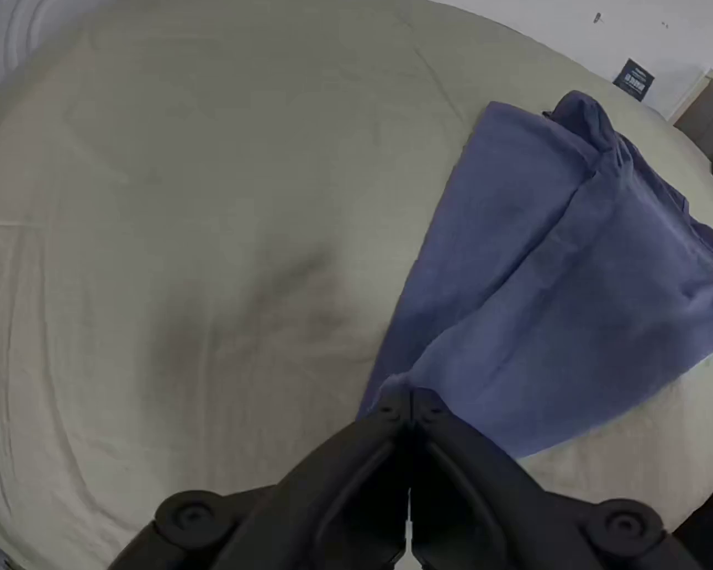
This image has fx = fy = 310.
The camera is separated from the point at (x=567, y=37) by 25 in.
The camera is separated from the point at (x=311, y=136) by 9 in.
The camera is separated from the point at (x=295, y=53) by 12 in.
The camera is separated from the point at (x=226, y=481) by 5 in.
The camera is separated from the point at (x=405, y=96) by 11 in.
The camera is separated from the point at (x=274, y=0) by 16 in.
